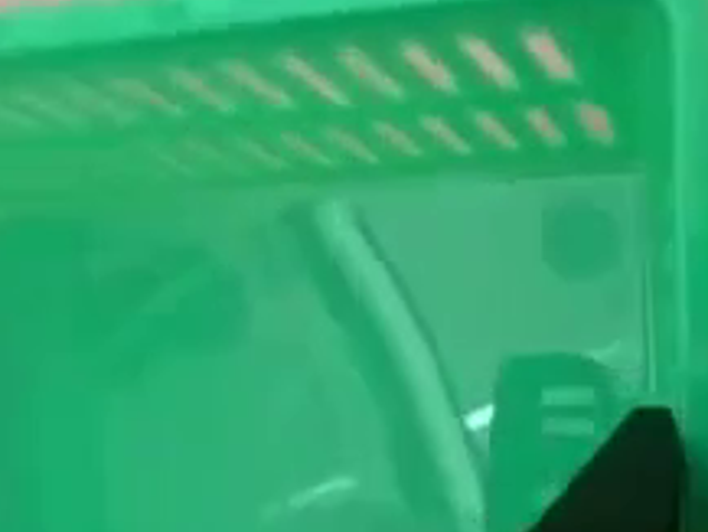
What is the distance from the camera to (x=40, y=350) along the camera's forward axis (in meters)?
0.19

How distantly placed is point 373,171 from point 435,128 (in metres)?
0.02

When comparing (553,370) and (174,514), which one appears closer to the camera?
(553,370)

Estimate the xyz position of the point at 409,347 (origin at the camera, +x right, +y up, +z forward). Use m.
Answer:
(0.009, -0.013, 0.167)

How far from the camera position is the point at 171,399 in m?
0.18

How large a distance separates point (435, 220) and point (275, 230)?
1.04 inches

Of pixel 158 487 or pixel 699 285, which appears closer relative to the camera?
pixel 699 285

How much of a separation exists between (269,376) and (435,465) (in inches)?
1.21

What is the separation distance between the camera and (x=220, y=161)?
160mm

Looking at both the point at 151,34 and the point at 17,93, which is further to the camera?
the point at 17,93

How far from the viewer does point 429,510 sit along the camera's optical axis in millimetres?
166

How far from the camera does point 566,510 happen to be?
0.08 m

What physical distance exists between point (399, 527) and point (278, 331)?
1.43 inches

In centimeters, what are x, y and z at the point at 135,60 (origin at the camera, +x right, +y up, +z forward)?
(-2.2, 2.1, 11.9)

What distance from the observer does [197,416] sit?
18.1 centimetres

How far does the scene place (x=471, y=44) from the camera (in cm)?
11.0

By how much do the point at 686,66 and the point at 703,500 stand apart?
0.04 metres

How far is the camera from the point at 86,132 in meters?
0.15

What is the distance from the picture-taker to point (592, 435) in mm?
155

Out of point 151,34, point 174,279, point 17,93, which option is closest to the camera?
point 151,34

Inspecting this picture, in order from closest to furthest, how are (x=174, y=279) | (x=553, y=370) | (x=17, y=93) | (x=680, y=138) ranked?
1. (x=680, y=138)
2. (x=17, y=93)
3. (x=553, y=370)
4. (x=174, y=279)

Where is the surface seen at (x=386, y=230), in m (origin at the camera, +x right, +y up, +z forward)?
(0.006, 0.006, 0.168)

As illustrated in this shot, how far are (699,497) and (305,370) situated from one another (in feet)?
0.30
